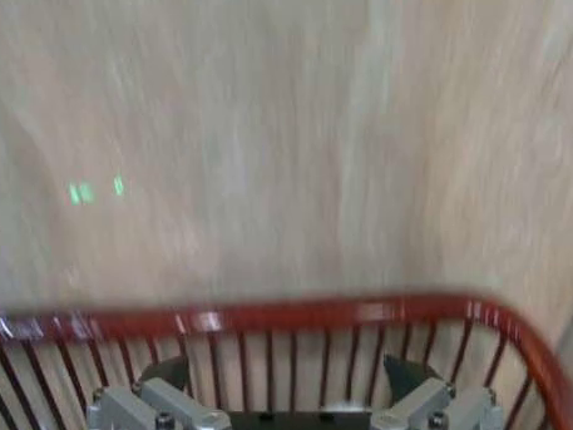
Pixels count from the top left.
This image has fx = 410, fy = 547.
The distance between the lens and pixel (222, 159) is 203mm.
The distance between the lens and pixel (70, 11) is 165mm.
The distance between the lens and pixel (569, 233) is 242mm.
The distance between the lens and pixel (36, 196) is 203mm.
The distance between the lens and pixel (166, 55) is 177mm.
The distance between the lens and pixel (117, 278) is 232mm.
